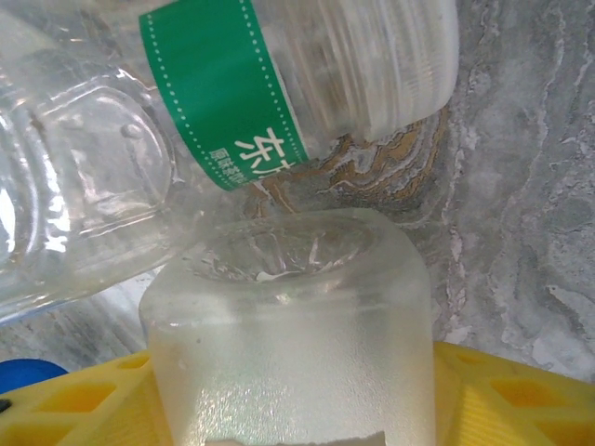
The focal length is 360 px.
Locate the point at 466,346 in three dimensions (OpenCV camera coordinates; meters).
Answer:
(0.057, 0.042, 0.123)

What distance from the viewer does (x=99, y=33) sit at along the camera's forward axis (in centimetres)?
10.0

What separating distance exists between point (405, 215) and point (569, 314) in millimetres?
66

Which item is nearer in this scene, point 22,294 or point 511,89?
point 511,89

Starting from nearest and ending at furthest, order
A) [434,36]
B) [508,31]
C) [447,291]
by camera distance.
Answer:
[434,36] < [508,31] < [447,291]

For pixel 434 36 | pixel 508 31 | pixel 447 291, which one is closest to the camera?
pixel 434 36

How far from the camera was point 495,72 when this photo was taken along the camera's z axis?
0.10 meters

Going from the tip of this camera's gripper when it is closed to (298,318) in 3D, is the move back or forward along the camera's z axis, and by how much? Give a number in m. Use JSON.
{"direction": "back", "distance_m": 0.027}

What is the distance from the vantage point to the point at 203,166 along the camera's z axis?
2.57 inches

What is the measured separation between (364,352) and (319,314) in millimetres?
11

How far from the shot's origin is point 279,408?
2.67 inches

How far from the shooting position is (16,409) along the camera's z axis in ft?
0.20

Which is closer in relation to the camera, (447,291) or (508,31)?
(508,31)

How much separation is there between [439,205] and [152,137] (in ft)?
0.29

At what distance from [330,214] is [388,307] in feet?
0.16

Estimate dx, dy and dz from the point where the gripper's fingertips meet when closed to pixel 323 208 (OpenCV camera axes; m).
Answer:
(0.007, -0.040, 0.019)

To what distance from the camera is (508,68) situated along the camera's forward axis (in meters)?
0.10

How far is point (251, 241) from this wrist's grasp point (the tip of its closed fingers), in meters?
0.04

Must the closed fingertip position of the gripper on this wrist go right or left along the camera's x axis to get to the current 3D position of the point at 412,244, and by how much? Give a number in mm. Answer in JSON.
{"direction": "right", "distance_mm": 34}

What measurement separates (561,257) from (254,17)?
0.12 m

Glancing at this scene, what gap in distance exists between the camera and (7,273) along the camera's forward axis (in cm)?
12.1

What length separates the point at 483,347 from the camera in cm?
12.3

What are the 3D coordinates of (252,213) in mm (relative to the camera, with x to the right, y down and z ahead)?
(-14, -3, 113)

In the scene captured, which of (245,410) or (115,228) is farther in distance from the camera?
(115,228)

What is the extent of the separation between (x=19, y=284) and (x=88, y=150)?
0.06 m

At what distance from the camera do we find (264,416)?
0.07 meters

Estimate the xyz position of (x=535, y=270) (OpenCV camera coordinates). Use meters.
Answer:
(0.075, 0.015, 0.115)
